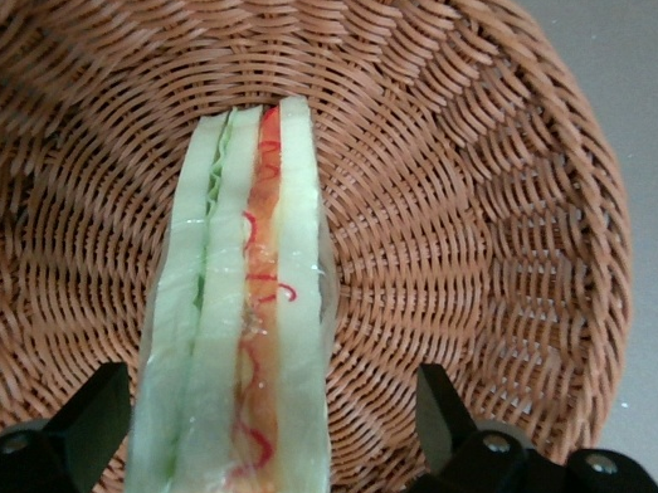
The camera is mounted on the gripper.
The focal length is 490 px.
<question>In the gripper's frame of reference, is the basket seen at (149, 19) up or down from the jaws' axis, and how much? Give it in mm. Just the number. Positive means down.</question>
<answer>-123</answer>
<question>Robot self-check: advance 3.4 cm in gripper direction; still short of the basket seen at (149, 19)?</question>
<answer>Yes</answer>
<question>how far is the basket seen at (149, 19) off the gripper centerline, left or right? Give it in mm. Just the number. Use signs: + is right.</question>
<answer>-53</answer>
